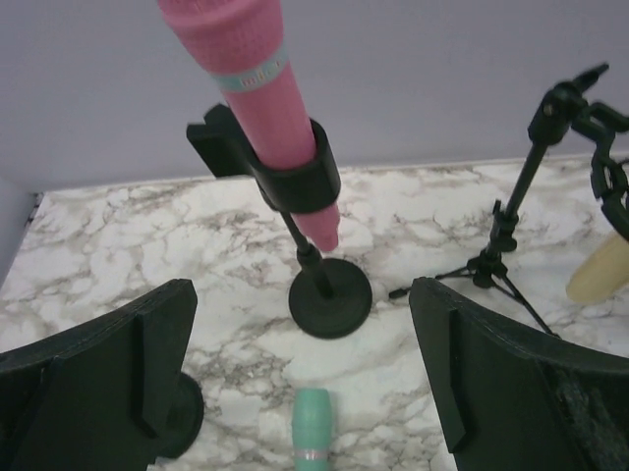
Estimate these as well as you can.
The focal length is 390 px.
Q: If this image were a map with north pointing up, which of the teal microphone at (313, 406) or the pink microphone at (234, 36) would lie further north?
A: The pink microphone.
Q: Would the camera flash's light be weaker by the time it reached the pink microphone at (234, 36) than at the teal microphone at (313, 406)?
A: No.
